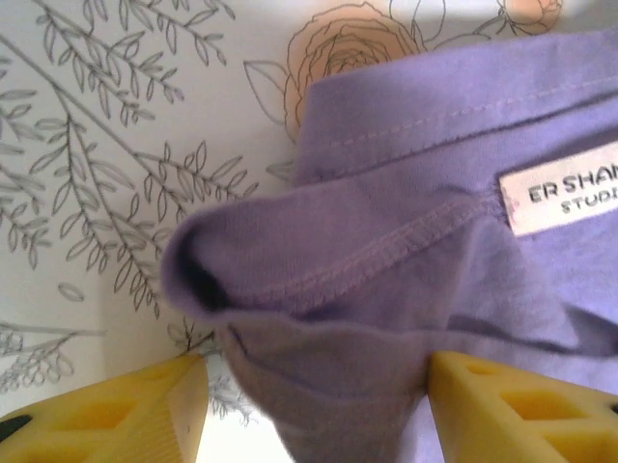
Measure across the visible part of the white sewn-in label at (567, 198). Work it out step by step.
Physical size: about 1.7 cm
Edge pixels: (556, 160), (575, 221)
Size in pixels = sqrt((575 - 556)^2 + (221 - 160)^2) = 64 px
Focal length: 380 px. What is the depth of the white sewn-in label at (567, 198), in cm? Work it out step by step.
Depth = focal length * physical size / size in pixels = 380 * 1.7 / 64 = 10.1 cm
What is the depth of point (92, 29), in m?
0.078
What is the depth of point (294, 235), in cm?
8.2
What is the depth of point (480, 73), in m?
0.090
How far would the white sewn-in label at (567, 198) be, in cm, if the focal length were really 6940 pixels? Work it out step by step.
Depth = focal length * physical size / size in pixels = 6940 * 1.7 / 64 = 184.3 cm
